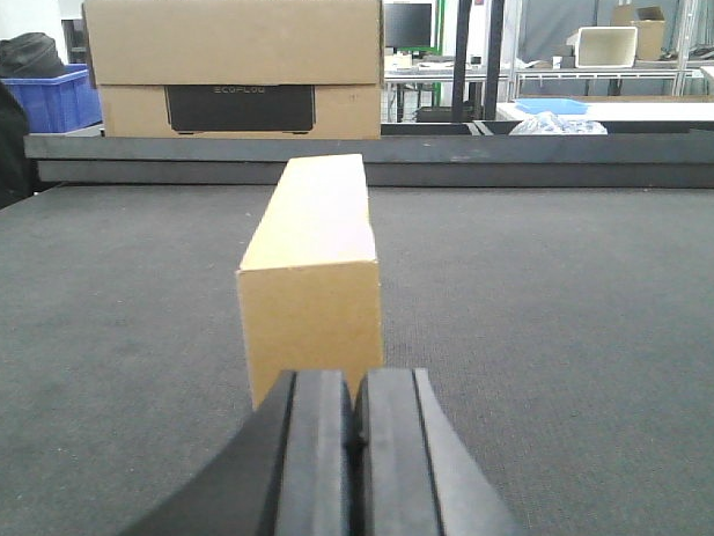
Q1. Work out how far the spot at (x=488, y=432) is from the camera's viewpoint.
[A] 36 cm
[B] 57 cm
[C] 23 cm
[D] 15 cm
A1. A

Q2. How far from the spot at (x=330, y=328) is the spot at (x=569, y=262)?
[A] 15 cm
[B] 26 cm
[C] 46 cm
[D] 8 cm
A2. C

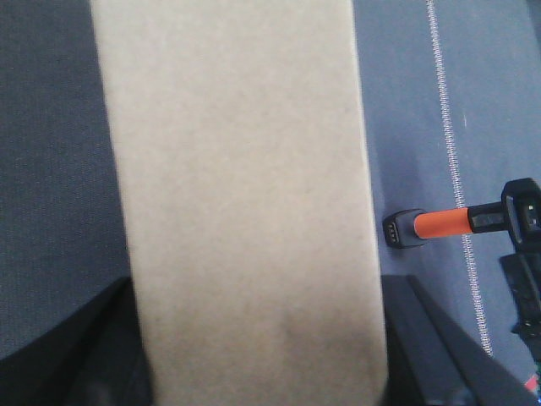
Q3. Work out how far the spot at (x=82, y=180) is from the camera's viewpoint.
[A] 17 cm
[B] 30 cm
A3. B

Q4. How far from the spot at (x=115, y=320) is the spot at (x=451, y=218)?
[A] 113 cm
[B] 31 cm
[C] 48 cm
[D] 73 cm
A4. C

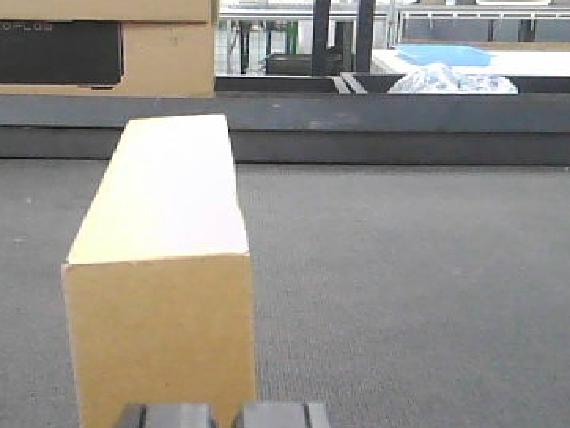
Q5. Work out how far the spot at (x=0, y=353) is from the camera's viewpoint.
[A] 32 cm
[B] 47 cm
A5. B

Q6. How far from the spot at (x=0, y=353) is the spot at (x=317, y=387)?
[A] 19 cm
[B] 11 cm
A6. A

